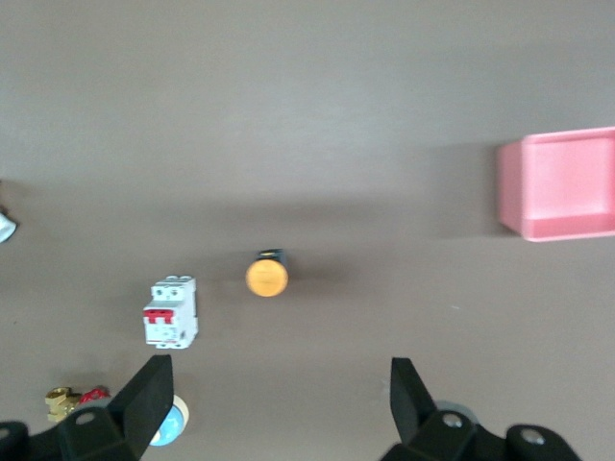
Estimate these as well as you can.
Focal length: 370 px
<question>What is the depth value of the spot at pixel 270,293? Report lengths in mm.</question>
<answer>387 millimeters</answer>
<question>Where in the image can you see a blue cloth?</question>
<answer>There isn't a blue cloth in this view.</answer>
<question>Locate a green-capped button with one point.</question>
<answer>I'd need a view that shows the green-capped button, and this one doesn't.</answer>
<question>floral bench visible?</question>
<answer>nope</answer>
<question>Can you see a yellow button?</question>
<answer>yep</answer>
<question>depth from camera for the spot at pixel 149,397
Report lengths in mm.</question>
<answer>127 millimeters</answer>
